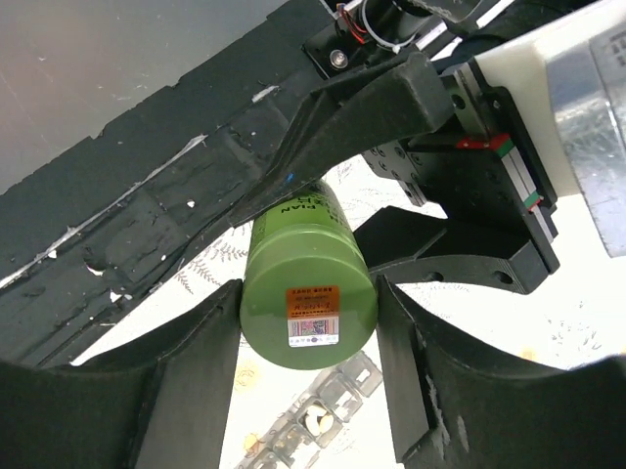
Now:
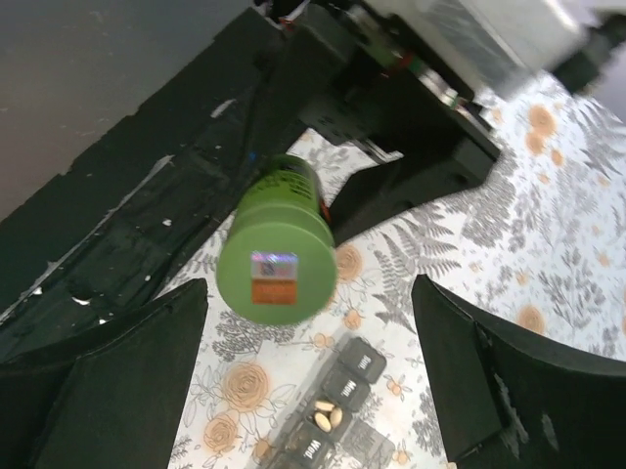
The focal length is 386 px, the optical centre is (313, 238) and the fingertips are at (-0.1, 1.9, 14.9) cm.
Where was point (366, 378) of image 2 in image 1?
[361, 391]
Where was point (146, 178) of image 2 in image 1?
[176, 155]
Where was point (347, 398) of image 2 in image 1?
[341, 407]
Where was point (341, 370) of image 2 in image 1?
[339, 379]
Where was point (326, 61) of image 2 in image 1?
[413, 120]
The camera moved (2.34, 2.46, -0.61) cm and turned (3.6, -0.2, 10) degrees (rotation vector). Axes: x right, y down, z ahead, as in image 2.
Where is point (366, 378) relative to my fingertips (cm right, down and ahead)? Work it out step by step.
Match in image 1: (361, 391)
Lens distortion: small
Corrected for the turn = (361, 391) rotated by (-3.6, 0.2, -10) degrees = (392, 409)
Disparity in y = 409 − 378 = 31 px
Pixels from centre = 409 − 238 = 171 px
Depth = (focal length × move down − pixels from centre × move ahead) ÷ disparity = (386 × 2.46 − 171 × (-0.61)) ÷ 31 = (949.56 − (-104.31)) ÷ 31 = 1053.87 ÷ 31 = 34.0 cm
Right of the camera = (x − centre x) × depth ÷ focal length = (366 − 313) × 34.0 ÷ 386 = 4.7 cm
Down from the camera = (y − centre y) × depth ÷ focal length = (378 − 238) × 34.0 ÷ 386 = 12.3 cm
From the fingertips = (right, down, depth) − fingertips = (4.7, 12.3, 34.0) − (-0.1, 1.9, 14.9) = (4.8, 10.4, 19.1) cm
Between the fingers? no
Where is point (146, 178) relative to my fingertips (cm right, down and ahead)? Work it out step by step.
Match in image 1: (176, 155)
Lens distortion: small
Corrected for the turn = (176, 155) rotated by (-3.6, 0.2, -10) degrees = (169, 205)
Disparity in y = 205 − 178 = 27 px
Pixels from centre = 205 − 238 = -33 px
Depth = (focal length × move down − pixels from centre × move ahead) ÷ disparity = (386 × 2.46 − (-33) × (-0.61)) ÷ 27 = (949.56 − 20.13) ÷ 27 = 929.43 ÷ 27 = 34.4 cm
Right of the camera = (x − centre x) × depth ÷ focal length = (146 − 313) × 34.4 ÷ 386 = -14.9 cm
Down from the camera = (y − centre y) × depth ÷ focal length = (178 − 238) × 34.4 ÷ 386 = -5.3 cm
From the fingertips = (right, down, depth) − fingertips = (-14.9, -5.3, 34.4) − (-0.1, 1.9, 14.9) = (-14.8, -7.2, 19.5) cm
Between the fingers? no
